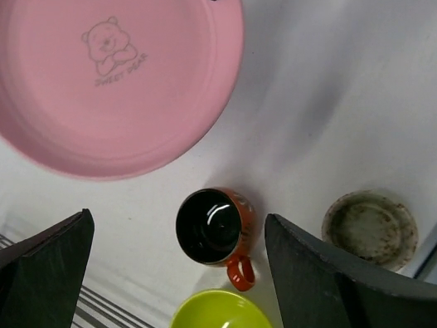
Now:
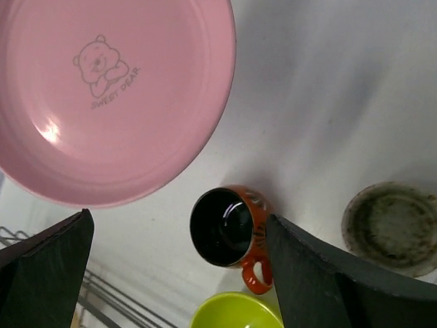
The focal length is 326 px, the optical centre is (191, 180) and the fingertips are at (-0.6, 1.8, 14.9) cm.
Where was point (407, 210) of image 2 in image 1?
[376, 217]
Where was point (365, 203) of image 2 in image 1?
[341, 209]
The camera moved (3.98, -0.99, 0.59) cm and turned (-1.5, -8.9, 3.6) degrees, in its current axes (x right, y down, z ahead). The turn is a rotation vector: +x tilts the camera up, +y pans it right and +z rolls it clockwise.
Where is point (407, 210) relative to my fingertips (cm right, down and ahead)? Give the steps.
Match in image 1: (376, 217)
Lens distortion: small
Without the rotation = (376, 217) rotated by (1.5, 8.9, -3.6) degrees = (451, 197)
Parallax in x = 451 - 407 = 44 px
Pixels from centre = 451 - 191 = 260 px
Depth = (focal length × move right - pixels from centre × move ahead) / parallax = (326 × 3.98 - 260 × 0.59) / 44 = (1297.48 - 153.4) / 44 = 1144.08 / 44 = 26.0 cm
Right of the camera ≈ 17.5 cm
Down from the camera ≈ 2.4 cm
Offset = (right, down, depth) - fingertips = (17.5, 2.4, 26.0) - (-0.6, 1.8, 14.9) = (18.1, 0.6, 11.1) cm
Between the fingers? no
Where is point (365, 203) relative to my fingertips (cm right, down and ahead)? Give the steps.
Match in image 1: (341, 209)
Lens distortion: small
Without the rotation = (341, 209) rotated by (1.5, 8.9, -3.6) degrees = (409, 191)
Parallax in x = 409 - 365 = 44 px
Pixels from centre = 409 - 191 = 218 px
Depth = (focal length × move right - pixels from centre × move ahead) / parallax = (326 × 3.98 - 218 × 0.59) / 44 = (1297.48 - 128.62) / 44 = 1168.86 / 44 = 26.6 cm
Right of the camera ≈ 14.4 cm
Down from the camera ≈ 1.8 cm
Offset = (right, down, depth) - fingertips = (14.4, 1.8, 26.6) - (-0.6, 1.8, 14.9) = (15.0, 0.0, 11.7) cm
Between the fingers? no
